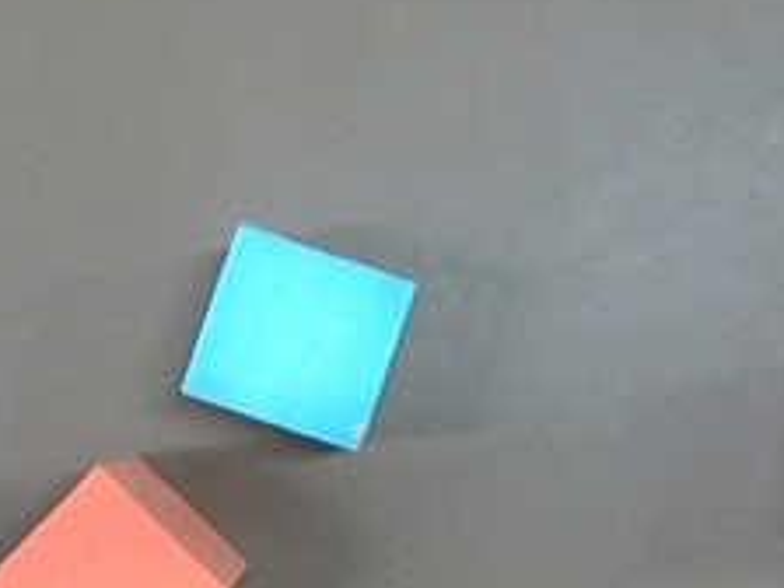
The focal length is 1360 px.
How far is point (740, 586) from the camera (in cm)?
50.3
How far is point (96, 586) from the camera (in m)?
0.441
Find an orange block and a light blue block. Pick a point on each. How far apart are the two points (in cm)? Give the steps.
Orange block: pixel (120, 565), depth ≈ 44.1 cm
Light blue block: pixel (309, 320), depth ≈ 44.1 cm
Offset across the image ≈ 10.1 cm
Depth offset = 44.1 - 44.1 = 0.0 cm
Straight-line distance = √(offset across the image² + depth offset²) = √(10.1² + 0.0²) = 10.1 cm
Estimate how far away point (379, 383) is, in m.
0.442
